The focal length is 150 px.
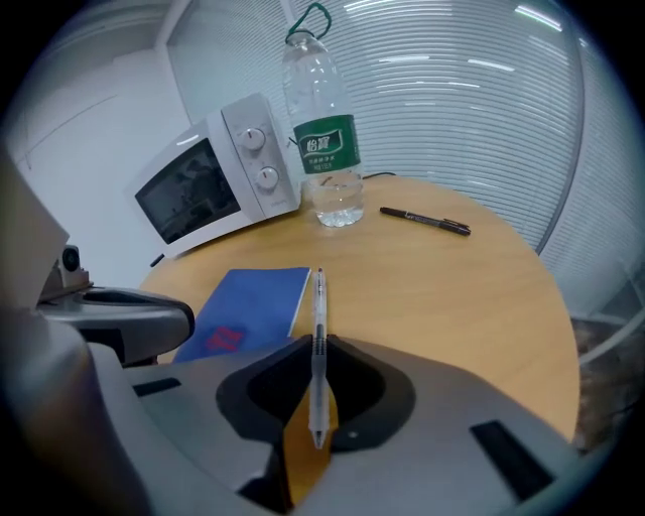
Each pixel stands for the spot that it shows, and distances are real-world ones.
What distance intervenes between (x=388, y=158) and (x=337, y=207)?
501 mm

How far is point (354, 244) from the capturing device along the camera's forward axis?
21.2 cm

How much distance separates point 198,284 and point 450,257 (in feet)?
1.294

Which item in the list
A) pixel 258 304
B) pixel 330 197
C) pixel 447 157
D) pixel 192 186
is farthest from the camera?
pixel 447 157

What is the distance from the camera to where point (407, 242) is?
18.9cm

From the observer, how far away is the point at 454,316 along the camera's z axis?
0.344 ft

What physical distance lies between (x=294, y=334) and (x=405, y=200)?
0.318 meters

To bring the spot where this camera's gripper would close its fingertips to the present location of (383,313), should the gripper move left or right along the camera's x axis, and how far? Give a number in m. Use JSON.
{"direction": "right", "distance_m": 0.062}

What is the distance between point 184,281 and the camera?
255mm

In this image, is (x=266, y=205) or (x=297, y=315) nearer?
(x=297, y=315)

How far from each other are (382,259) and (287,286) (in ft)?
0.389

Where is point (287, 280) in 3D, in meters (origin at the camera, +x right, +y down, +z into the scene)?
(-0.043, 0.026, 0.184)

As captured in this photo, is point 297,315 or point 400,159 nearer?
point 297,315

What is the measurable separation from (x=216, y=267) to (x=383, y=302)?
0.956 feet

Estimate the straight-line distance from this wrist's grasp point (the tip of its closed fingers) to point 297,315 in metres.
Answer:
0.043

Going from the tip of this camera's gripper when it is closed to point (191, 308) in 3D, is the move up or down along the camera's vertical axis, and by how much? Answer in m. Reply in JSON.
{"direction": "down", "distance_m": 0.024}

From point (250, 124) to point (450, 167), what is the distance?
2.171 ft

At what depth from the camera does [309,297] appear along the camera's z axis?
6.33 inches

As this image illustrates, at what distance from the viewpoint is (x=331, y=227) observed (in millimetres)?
263

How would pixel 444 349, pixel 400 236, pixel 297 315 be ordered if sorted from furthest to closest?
1. pixel 400 236
2. pixel 297 315
3. pixel 444 349

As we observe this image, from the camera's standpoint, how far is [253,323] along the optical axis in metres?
0.149

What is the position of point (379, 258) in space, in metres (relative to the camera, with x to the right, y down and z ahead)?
(0.070, -0.001, 0.180)

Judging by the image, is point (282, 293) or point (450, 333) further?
point (282, 293)

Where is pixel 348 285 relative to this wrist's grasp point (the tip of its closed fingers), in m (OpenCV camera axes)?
(0.035, -0.025, 0.055)

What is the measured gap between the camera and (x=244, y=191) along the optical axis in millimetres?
275

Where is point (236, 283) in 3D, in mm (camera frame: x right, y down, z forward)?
(-126, 35, 205)

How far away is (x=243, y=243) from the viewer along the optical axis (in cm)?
30.3
